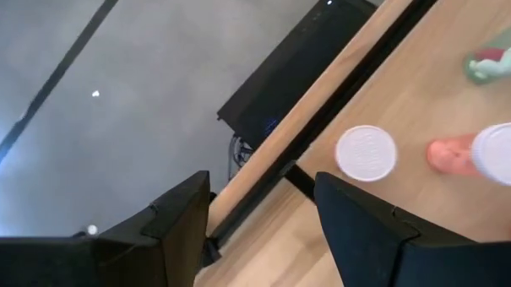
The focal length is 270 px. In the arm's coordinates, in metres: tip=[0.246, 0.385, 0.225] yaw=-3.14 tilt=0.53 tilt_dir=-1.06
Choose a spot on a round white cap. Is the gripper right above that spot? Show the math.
Round white cap: pixel (491, 146)
Spot straight below the gripper: (285, 179)
Offset right in the image ≈ 0.089 m
Offset up in the image ≈ 0.016 m
Image right, in the arm's axes = (cos(yaw), sin(yaw)) = (cos(-3.14), sin(-3.14)) = (-1.000, -0.002)
Image up, in the arm's axes = (-sin(yaw), cos(yaw)) = (0.002, -1.000)
Move = offset right × image right + offset up × image up = 0.089 × (-1.000, -0.002) + 0.016 × (0.002, -1.000) = (-0.089, -0.016) m
Target = tip + move = (0.246, 0.385) + (-0.089, -0.016) = (0.157, 0.369) m
Length of the move = √((-0.089)² + (-0.016)²) = 0.090 m
Lined up (within 0.02 m)? 0.090 ≥ 0.02, so no
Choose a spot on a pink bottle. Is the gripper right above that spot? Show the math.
Pink bottle: pixel (455, 153)
Spot straight below the gripper: (285, 179)
Offset right in the image ≈ 0.094 m
Offset up in the image ≈ 0.015 m
Image right, in the arm's axes = (cos(yaw), sin(yaw)) = (cos(-3.14), sin(-3.14)) = (-1.000, -0.002)
Image up, in the arm's axes = (-sin(yaw), cos(yaw)) = (0.002, -1.000)
Move = offset right × image right + offset up × image up = 0.094 × (-1.000, -0.002) + 0.015 × (0.002, -1.000) = (-0.094, -0.015) m
Target = tip + move = (0.246, 0.385) + (-0.094, -0.015) = (0.152, 0.370) m
Length of the move = √((-0.094)² + (-0.015)²) = 0.095 m
Lined up (within 0.02 m)? 0.095 ≥ 0.02, so no
